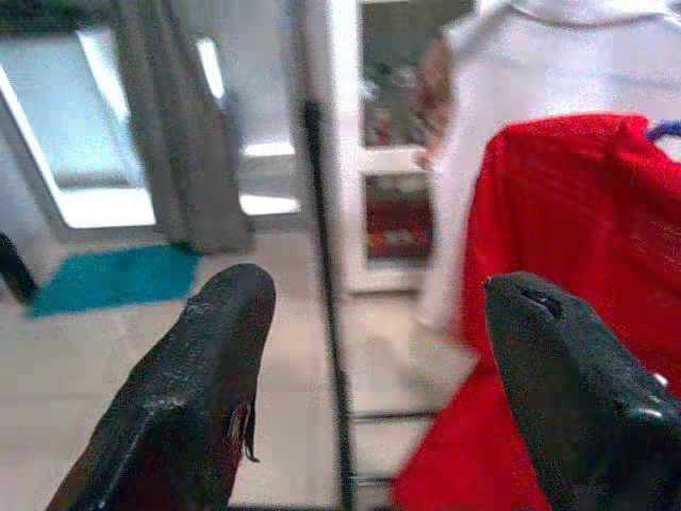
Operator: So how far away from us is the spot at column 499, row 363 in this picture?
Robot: 3.7 in
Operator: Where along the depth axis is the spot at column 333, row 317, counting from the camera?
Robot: 24.6 in
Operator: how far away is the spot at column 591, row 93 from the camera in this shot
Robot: 17.4 in
